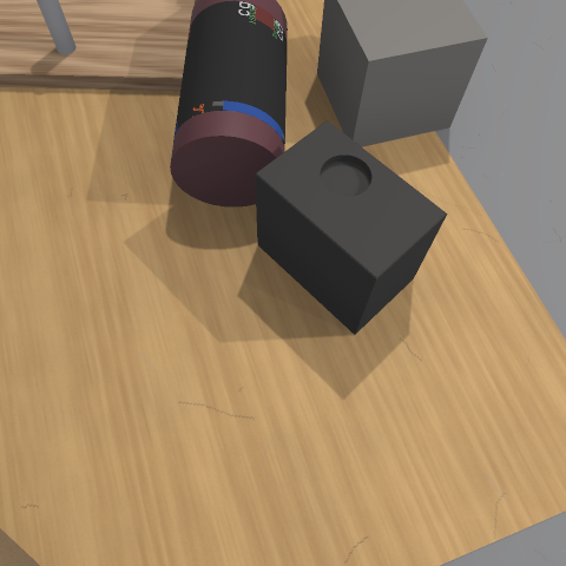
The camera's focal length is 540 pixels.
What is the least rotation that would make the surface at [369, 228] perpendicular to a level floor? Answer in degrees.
90
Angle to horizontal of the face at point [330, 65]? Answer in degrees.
90
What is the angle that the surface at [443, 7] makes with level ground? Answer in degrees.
0
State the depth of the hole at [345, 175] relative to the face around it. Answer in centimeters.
0.4
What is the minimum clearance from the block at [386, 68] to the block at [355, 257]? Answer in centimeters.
4.0
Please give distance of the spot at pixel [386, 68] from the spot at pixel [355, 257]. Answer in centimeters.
11.0
